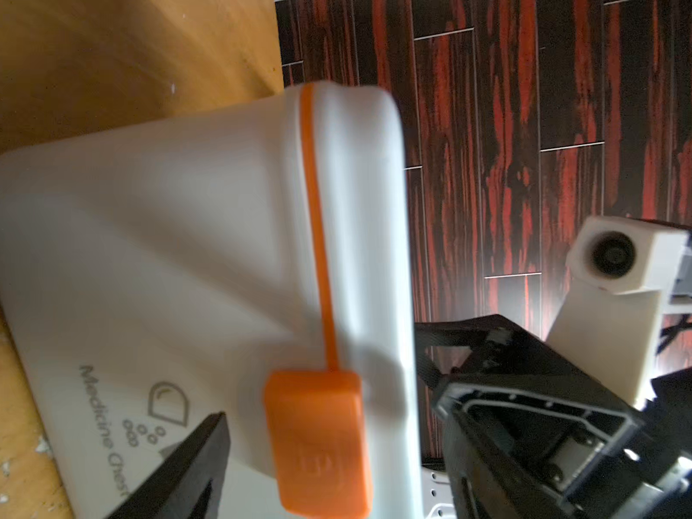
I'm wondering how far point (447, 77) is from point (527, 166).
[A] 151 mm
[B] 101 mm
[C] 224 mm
[C]
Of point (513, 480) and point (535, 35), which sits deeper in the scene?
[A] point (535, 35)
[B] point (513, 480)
[A]
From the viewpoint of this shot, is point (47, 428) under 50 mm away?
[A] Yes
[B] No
[B]
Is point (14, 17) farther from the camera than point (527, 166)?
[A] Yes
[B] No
[B]
